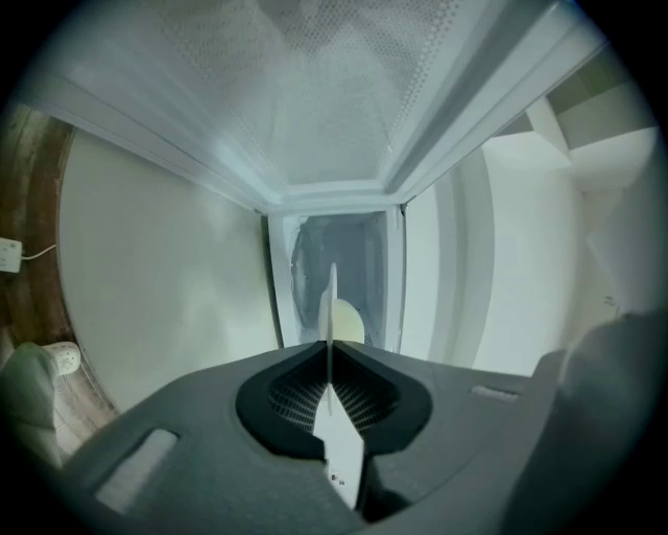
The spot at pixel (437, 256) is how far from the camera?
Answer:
58.9cm, roughly.
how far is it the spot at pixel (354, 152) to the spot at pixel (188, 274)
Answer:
20.0cm or so.
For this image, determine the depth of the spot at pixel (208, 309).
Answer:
The spot at pixel (208, 309) sits about 15.0cm away.
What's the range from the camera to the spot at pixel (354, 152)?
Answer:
Somewhere near 12.4cm.
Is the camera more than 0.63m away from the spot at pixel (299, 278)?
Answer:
No.
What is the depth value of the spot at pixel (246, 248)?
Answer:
I'd say 23.3cm.
